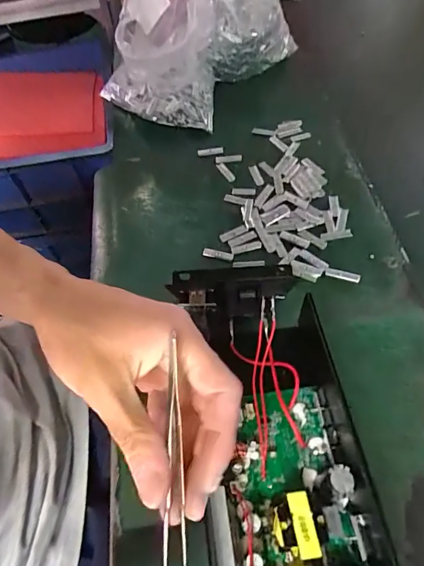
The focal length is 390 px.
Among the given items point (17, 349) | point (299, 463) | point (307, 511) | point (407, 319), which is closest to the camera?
point (307, 511)

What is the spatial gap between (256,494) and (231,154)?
13.62 inches

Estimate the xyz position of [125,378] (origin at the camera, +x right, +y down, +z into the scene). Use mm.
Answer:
(-44, 49, 197)

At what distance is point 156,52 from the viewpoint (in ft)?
1.371

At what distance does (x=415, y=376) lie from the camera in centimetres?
32.3

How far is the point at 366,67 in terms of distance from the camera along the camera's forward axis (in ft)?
3.366

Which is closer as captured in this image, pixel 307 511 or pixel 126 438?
pixel 126 438

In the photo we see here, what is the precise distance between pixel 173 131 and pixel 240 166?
10.9 centimetres

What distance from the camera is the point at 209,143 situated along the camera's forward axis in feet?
1.529

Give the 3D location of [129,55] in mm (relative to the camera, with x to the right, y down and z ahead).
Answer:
(-84, -231, 388)

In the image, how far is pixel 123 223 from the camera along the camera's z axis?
0.425m

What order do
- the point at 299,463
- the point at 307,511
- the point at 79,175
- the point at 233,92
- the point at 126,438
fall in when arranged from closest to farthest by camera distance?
the point at 126,438, the point at 307,511, the point at 299,463, the point at 233,92, the point at 79,175

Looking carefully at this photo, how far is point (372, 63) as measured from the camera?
3.324ft

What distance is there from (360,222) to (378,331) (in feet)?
0.378

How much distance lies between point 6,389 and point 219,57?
0.447 meters

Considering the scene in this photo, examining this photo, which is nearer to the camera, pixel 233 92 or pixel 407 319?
pixel 407 319

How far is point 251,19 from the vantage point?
0.452 metres

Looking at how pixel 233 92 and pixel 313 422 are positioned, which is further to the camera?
pixel 233 92

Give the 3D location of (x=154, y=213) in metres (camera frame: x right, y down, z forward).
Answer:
(-0.063, -0.075, 0.420)

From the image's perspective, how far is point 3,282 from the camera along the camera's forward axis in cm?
23.6

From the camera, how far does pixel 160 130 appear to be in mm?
495

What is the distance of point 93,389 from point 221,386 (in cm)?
6.4

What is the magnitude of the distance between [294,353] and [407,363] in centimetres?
9.2
